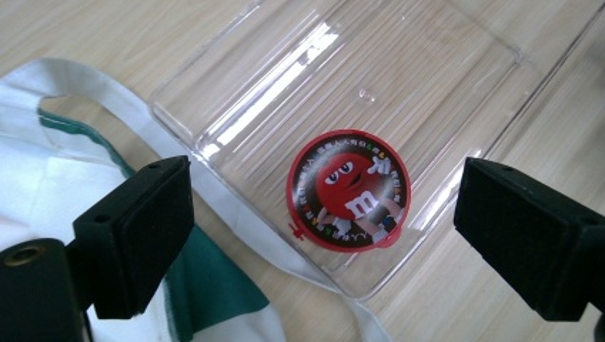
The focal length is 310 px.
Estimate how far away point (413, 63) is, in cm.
26.4
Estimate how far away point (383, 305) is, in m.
0.225
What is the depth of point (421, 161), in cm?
24.7
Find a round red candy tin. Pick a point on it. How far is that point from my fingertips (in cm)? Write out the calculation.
Where the fingertips would meet: pixel (330, 176), depth ≈ 11.2 cm
Round red candy tin: pixel (350, 188), depth ≈ 15.8 cm
Forward = object depth - fingertip depth = 15.8 - 11.2 = 4.6 cm
Right of the fingertips ≈ 1.4 cm
Down from the fingertips ≈ 0.7 cm
Straight-line distance = √(forward² + right² + down²) = √(4.6² + 1.4² + 0.7²) = 4.9 cm
